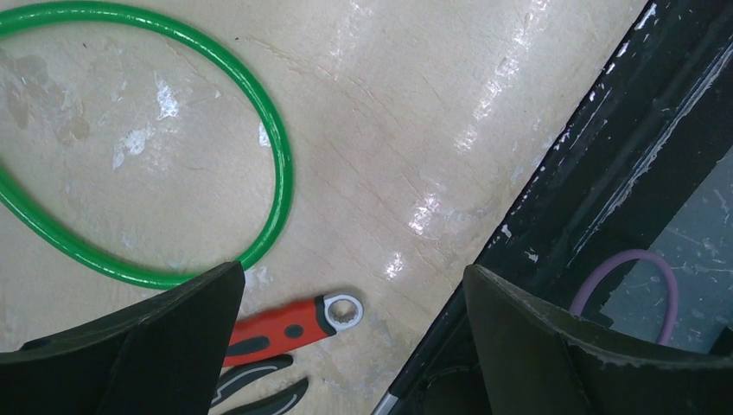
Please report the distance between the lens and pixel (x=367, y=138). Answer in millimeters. 259 mm from the camera.
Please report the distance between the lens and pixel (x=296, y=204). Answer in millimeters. 269 mm from the camera.
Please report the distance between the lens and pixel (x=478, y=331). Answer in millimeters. 128 mm from the camera.
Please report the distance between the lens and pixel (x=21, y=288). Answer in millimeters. 278 mm from the camera.
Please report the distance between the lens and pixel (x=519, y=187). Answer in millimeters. 274 mm from the camera.
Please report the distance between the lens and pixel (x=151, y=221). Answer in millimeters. 268 mm from the camera.
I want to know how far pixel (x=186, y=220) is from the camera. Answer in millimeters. I'd estimate 269 mm.
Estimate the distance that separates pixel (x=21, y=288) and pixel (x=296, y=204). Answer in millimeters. About 219 mm apart.
